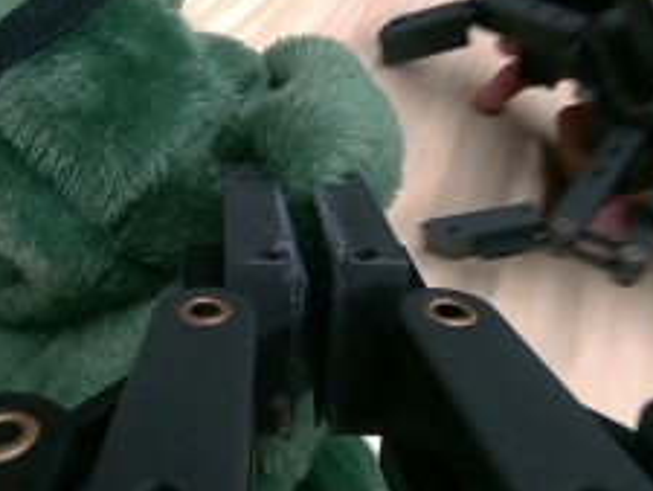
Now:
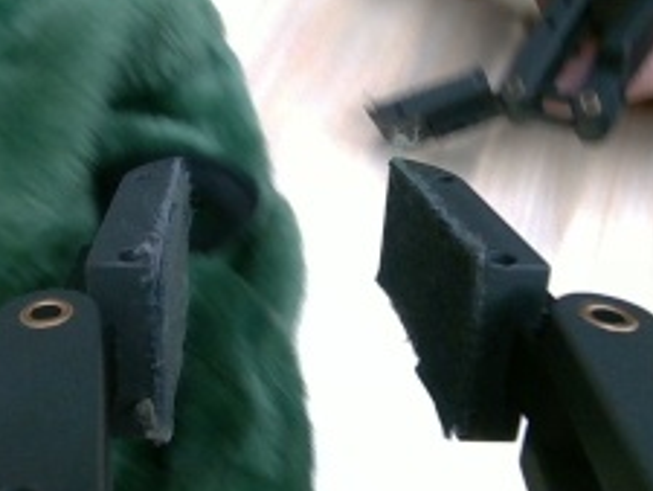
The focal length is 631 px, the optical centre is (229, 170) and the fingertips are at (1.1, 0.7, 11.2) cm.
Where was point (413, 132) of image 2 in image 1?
[461, 250]
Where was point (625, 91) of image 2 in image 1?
out of view
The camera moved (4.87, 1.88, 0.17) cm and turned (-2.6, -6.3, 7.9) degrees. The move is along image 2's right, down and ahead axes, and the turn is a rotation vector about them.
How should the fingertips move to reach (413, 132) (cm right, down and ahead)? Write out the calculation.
Same point in image 1: (461, 250)
Lens distortion: small
Without the rotation = (461, 250) rotated by (2.6, 6.3, -7.9) degrees = (550, 185)
Disparity in x = 550 − 413 = 137 px
Pixels from centre = 550 − 229 = 321 px
Depth = (focal length × move right − pixels from centre × move ahead) / disparity = (631 × 4.87 − 321 × 0.17) / 137 = (3072.97 − 54.57) / 137 = 3018.4 / 137 = 22.0 cm
Right of the camera = (x − centre x) × depth / focal length = (413 − 229) × 22.0 / 631 = 6.4 cm
Down from the camera = (y − centre y) × depth / focal length = (132 − 170) × 22.0 / 631 = -1.3 cm
Offset = (right, down, depth) − fingertips = (6.4, -1.3, 22.0) − (1.1, 0.7, 11.2) = (5.3, -2.0, 10.8) cm
Is that point where the fingertips would close? no
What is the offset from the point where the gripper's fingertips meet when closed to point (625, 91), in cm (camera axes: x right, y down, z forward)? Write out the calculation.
Same point in image 1: out of view, so can't triangulate
Estimated depth ≈ 19.1 cm
Right of the camera = (x − centre x) × depth / focal length = (625 − 229) × 19.1 / 631 = 12.0 cm
Down from the camera = (y − centre y) × depth / focal length = (91 − 170) × 19.1 / 631 = -2.4 cm
Offset = (right, down, depth) − fingertips = (12.0, -2.4, 19.1) − (1.1, 0.7, 11.2) = (10.9, -3.1, 7.9) cm
Is that point where the fingertips would close? no
